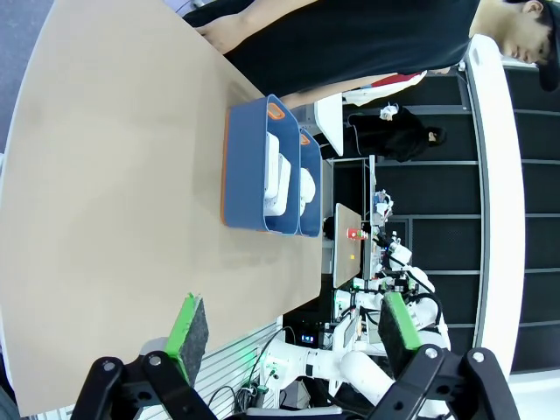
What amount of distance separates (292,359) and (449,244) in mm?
3799

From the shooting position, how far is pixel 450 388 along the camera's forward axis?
91mm

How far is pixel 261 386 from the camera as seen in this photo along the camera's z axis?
999 millimetres

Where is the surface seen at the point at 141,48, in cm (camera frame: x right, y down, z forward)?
(-20.3, -24.4, 39.1)

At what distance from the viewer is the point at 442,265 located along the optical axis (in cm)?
407.8

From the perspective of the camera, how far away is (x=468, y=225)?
395.4 centimetres

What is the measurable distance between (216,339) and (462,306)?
172.16 inches

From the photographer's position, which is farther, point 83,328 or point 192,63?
point 192,63

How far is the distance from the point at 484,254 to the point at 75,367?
459.7 cm

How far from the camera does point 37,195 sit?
0.264m

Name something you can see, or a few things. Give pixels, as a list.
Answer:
- digital clocks (274,176)

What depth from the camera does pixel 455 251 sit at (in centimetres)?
401.0

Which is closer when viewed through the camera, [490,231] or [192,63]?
[192,63]

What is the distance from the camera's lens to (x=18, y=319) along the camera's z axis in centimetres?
23.1

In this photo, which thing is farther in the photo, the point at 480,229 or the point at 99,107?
the point at 480,229

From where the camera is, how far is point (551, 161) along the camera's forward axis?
127.00 inches

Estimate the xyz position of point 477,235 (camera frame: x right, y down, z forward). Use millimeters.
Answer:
(2781, 296, 3872)

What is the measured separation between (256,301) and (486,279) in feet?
13.430
